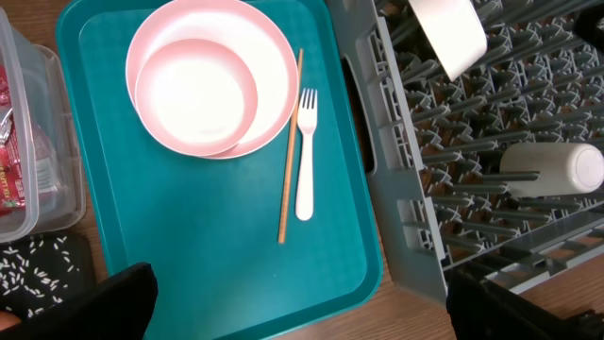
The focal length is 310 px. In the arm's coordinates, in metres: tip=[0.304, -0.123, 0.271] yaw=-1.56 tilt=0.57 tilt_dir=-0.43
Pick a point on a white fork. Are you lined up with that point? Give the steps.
White fork: at (307, 110)
Where the gripper would land: (239, 212)
Error right in the picture ≈ 0.078 m
Error up in the picture ≈ 0.125 m
Picture right, in the arm's axes = (cos(yaw), sin(yaw)) = (cos(-1.56), sin(-1.56)) = (0.011, -1.000)
Picture up, in the arm's axes = (-sin(yaw), cos(yaw)) = (1.000, 0.011)
Move = error right * picture right + error up * picture up = 0.078 * (0.011, -1.000) + 0.125 * (1.000, 0.011) = (0.126, -0.077) m
New position = tip + move = (0.304, -0.123) + (0.126, -0.077) = (0.430, -0.200) m
Length of the move = sqrt(0.126^2 + (-0.077)^2) = 0.148 m
Lined up (within 0.02 m)? 0.148 >= 0.02, so no
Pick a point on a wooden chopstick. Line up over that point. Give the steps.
Wooden chopstick: at (300, 53)
Where the gripper would land: (239, 212)
Error right in the picture ≈ 0.070 m
Error up in the picture ≈ 0.198 m
Picture right, in the arm's axes = (cos(yaw), sin(yaw)) = (cos(-1.56), sin(-1.56)) = (0.011, -1.000)
Picture up, in the arm's axes = (-sin(yaw), cos(yaw)) = (1.000, 0.011)
Move = error right * picture right + error up * picture up = 0.070 * (0.011, -1.000) + 0.198 * (1.000, 0.011) = (0.199, -0.068) m
New position = tip + move = (0.304, -0.123) + (0.199, -0.068) = (0.503, -0.191) m
Length of the move = sqrt(0.199^2 + (-0.068)^2) = 0.210 m
Lined up before moving (within 0.02 m)? 0.210 >= 0.02, so no
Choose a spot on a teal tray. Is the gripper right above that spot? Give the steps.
Teal tray: at (187, 208)
Where the gripper would land: (239, 212)
Error right in the picture ≈ -0.059 m
Error up in the picture ≈ 0.006 m
Picture right, in the arm's axes = (cos(yaw), sin(yaw)) = (cos(-1.56), sin(-1.56)) = (0.011, -1.000)
Picture up, in the arm's axes = (-sin(yaw), cos(yaw)) = (1.000, 0.011)
Move = error right * picture right + error up * picture up = -0.059 * (0.011, -1.000) + 0.006 * (1.000, 0.011) = (0.005, 0.059) m
New position = tip + move = (0.304, -0.123) + (0.005, 0.059) = (0.309, -0.064) m
Length of the move = sqrt(0.005^2 + 0.059^2) = 0.059 m
Lined up (within 0.02 m)? 0.059 >= 0.02, so no
